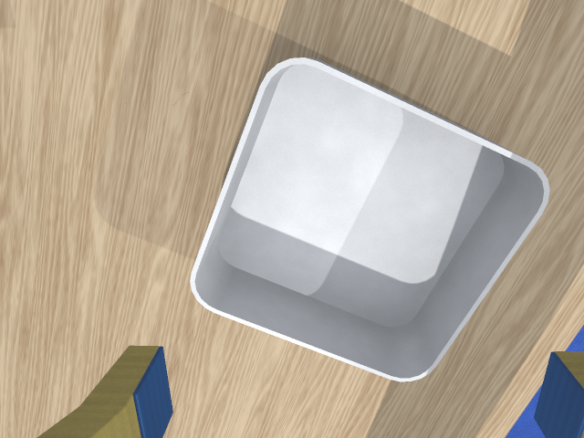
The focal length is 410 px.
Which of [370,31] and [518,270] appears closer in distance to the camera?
[370,31]

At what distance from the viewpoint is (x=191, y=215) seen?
285 millimetres

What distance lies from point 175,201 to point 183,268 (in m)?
0.051

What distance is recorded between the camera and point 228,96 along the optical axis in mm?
253

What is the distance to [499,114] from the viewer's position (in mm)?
242

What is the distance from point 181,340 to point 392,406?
177 mm

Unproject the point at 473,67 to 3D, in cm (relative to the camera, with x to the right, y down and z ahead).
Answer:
(10.5, -8.8, 23.4)

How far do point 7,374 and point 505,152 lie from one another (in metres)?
0.403

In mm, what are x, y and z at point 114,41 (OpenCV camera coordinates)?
(-103, -104, 248)

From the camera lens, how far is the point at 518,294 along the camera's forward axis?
0.284 m

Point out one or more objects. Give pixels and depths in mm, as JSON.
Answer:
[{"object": "bin", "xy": [361, 222], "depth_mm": 272}]

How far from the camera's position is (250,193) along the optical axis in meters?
0.272

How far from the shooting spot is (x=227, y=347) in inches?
12.71

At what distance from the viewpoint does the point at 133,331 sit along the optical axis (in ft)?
1.066

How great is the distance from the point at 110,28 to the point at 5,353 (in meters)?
0.268

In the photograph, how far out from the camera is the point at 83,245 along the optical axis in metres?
0.300

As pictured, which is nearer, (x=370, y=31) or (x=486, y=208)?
(x=370, y=31)
